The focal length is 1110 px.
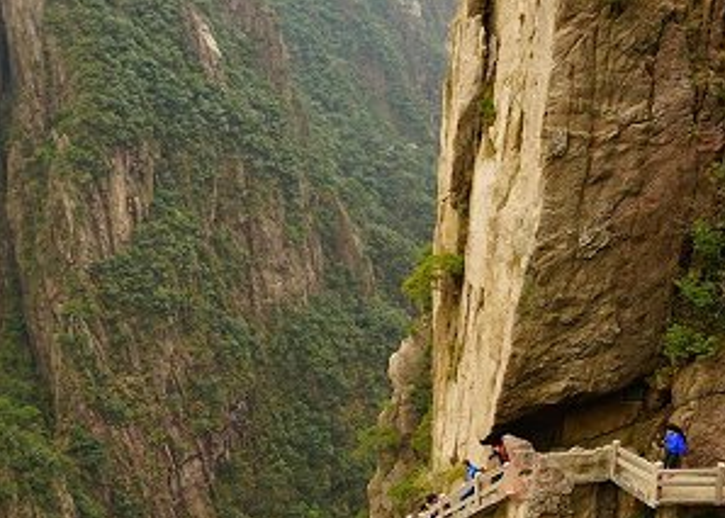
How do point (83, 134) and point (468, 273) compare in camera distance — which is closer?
point (468, 273)

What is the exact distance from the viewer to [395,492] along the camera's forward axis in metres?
24.3

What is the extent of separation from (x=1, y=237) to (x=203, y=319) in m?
14.7

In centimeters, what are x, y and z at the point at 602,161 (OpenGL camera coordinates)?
(346, 141, -1581)

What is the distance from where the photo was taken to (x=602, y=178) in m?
15.8

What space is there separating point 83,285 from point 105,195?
6.53 m

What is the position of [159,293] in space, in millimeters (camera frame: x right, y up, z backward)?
(-13435, -2247, -75966)

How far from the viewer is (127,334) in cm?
7422

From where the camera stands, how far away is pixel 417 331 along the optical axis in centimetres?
3884

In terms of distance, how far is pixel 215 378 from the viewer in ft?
253

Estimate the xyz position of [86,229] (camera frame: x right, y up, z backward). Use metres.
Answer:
(-17.87, 1.94, -74.53)

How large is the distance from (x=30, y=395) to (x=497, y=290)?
59821mm

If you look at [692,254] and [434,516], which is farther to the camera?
[434,516]

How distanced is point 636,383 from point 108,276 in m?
61.8

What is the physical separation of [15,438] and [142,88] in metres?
27.3

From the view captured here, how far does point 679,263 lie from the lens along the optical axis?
15.9 metres

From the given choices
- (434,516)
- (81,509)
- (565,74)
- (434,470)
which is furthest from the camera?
(81,509)

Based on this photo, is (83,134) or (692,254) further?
(83,134)

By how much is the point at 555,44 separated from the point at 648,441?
234 inches

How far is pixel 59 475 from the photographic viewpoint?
65.7m

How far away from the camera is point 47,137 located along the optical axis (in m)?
77.4

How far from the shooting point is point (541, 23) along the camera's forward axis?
16674mm

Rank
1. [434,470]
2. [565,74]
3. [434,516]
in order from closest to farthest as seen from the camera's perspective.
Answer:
[565,74] < [434,516] < [434,470]
